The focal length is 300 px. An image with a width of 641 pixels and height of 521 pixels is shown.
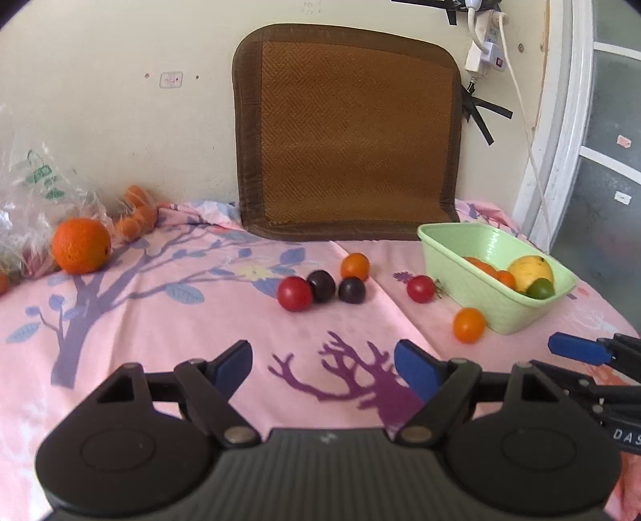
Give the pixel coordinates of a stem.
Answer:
[437, 288]

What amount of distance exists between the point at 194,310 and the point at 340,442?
8.28 inches

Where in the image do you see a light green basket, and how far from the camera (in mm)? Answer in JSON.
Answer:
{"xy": [476, 296], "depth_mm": 263}

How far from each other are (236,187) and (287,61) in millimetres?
206

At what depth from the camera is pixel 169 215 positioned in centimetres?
39.1

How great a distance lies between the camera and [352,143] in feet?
1.403

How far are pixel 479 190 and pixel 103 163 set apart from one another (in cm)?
71.0

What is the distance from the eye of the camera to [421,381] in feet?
0.364

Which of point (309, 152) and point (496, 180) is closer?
point (309, 152)

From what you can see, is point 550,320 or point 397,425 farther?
point 550,320

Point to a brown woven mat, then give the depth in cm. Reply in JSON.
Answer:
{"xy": [348, 132], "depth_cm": 41.8}

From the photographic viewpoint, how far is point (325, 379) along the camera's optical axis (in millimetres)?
193

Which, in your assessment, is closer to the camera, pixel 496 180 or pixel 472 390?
pixel 472 390

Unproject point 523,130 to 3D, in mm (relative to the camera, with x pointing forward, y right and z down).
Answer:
(522, 451, -336)

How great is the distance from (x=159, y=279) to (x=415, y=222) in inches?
15.56

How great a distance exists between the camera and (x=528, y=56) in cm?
41.8

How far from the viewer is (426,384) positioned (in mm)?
107

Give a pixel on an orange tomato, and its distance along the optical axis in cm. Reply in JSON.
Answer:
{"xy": [468, 324], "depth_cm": 23.1}

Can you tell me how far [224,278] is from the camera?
0.922 ft

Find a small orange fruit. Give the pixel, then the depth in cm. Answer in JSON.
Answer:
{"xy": [355, 267], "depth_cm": 29.3}

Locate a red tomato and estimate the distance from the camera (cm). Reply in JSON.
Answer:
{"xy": [294, 293], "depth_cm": 24.0}

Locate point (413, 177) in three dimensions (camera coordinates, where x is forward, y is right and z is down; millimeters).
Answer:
(482, 147, -169)

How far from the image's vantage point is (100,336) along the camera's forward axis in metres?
0.182
